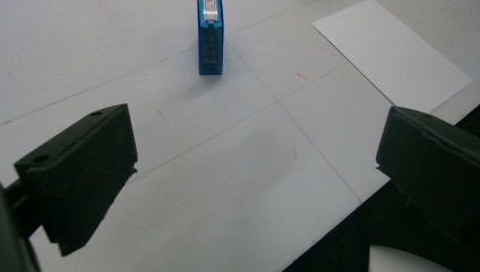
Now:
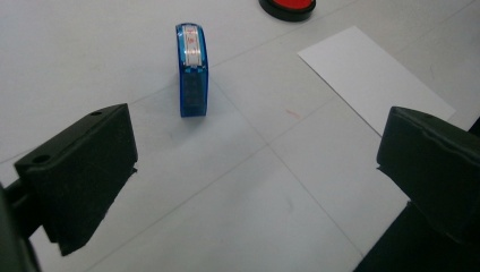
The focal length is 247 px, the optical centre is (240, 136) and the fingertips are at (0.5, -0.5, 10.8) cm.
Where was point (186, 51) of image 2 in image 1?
[204, 11]
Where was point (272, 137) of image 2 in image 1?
[282, 96]
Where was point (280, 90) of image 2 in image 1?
[292, 55]
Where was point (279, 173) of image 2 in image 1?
[286, 126]
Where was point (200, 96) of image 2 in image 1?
[217, 53]
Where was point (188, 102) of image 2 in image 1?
[206, 59]
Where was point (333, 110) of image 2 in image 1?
[343, 75]
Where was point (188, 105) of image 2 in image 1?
[206, 63]
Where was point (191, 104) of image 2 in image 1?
[209, 61]
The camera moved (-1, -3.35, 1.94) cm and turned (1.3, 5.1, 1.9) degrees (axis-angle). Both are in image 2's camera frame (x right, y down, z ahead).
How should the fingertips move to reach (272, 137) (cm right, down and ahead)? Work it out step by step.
Match in image 1: (282, 96)
Lens distortion: small
Without the rotation = (282, 96) rotated by (-1.3, -5.1, -1.9) degrees = (258, 101)
Shift in y = 101 - 137 = -36 px
Pixels from centre = 101 - 136 = -35 px
Depth = (focal length * move down - pixels from centre * move ahead) / shift = (247 * (-3.35) - (-35) * 1.94) / (-36) = (-827.45 - (-67.9)) / (-36) = -759.55 / (-36) = 21.1 cm
Right of the camera = (x - centre x) * depth / focal length = (272 - 240) * 21.1 / 247 = 2.7 cm
Down from the camera = (y - centre y) * depth / focal length = (137 - 136) * 21.1 / 247 = 0.1 cm
Offset = (right, down, depth) - fingertips = (2.7, 0.1, 21.1) - (0.5, -0.5, 10.8) = (2.2, 0.6, 10.3) cm
Is that point where the fingertips would close? no
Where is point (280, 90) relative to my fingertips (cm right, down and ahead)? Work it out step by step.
Match in image 1: (292, 55)
Lens distortion: small
Without the rotation = (292, 55) rotated by (-1.3, -5.1, -1.9) degrees = (267, 61)
Shift in y = 61 - 90 = -29 px
Pixels from centre = 61 - 136 = -75 px
Depth = (focal length * move down - pixels from centre * move ahead) / shift = (247 * (-3.35) - (-75) * 1.94) / (-29) = (-827.45 - (-145.5)) / (-29) = -681.95 / (-29) = 23.5 cm
Right of the camera = (x - centre x) * depth / focal length = (280 - 240) * 23.5 / 247 = 3.8 cm
Down from the camera = (y - centre y) * depth / focal length = (90 - 136) * 23.5 / 247 = -4.4 cm
Offset = (right, down, depth) - fingertips = (3.8, -4.4, 23.5) - (0.5, -0.5, 10.8) = (3.3, -3.9, 12.7) cm
Is that point where the fingertips would close? no
